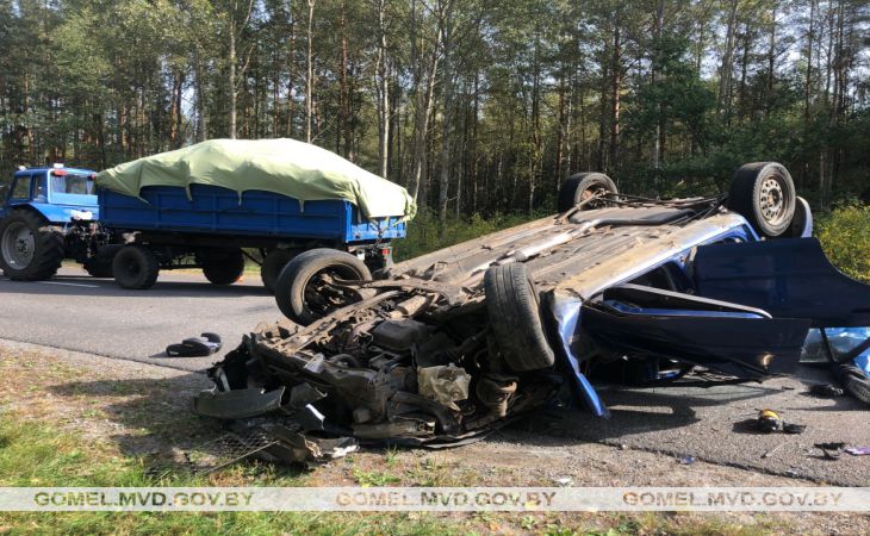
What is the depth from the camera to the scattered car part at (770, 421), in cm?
368.9
